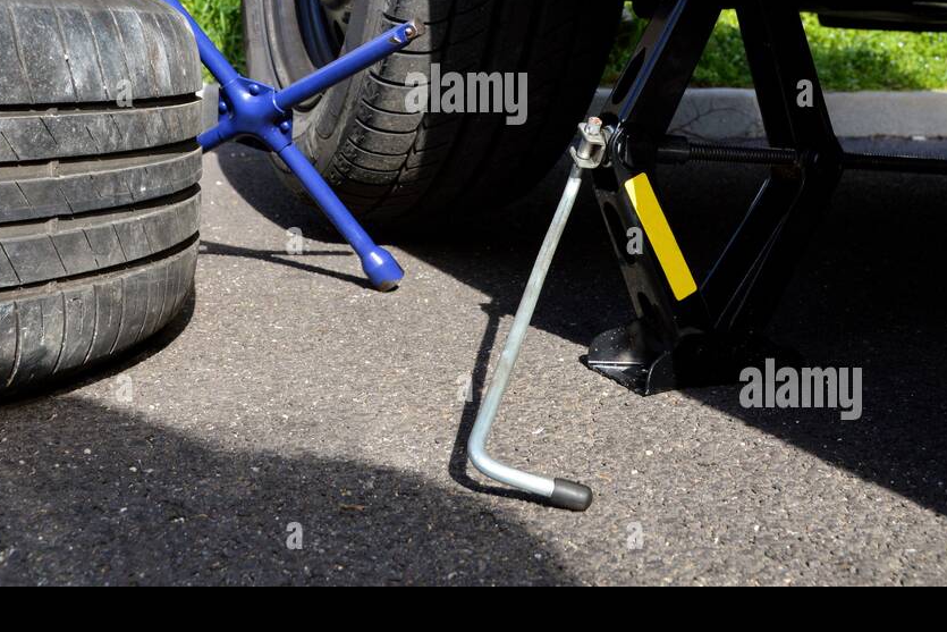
**Question:** distance camera the metal jack handle @ (x=516, y=334)
[a] 184.9 cm [b] 96.4 cm [c] 354.9 cm [d] 50.2 cm
**Answer:** [b] 96.4 cm

**Question:** Depth of the blue cross wrench from the viewer?
[a] 357.0 cm [b] 218.0 cm [c] 81.3 cm [d] 133.1 cm
**Answer:** [d] 133.1 cm

**Question:** Let me check the distance from the metal jack handle @ (x=516, y=334) to the blue cross wrench @ (x=268, y=101).
[a] 43.2 cm [b] 64.1 cm
**Answer:** [a] 43.2 cm

